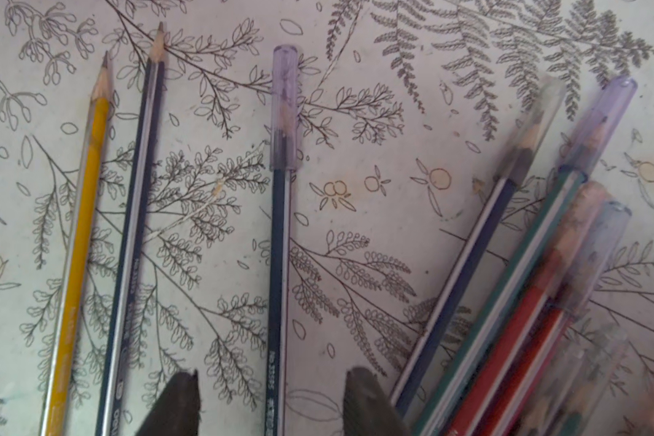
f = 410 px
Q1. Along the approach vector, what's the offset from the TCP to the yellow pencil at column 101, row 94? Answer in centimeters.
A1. roughly 8.7 centimeters

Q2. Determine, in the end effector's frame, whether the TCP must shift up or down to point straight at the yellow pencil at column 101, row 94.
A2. up

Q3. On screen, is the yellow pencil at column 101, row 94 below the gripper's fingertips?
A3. no

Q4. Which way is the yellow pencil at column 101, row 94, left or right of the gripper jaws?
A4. left

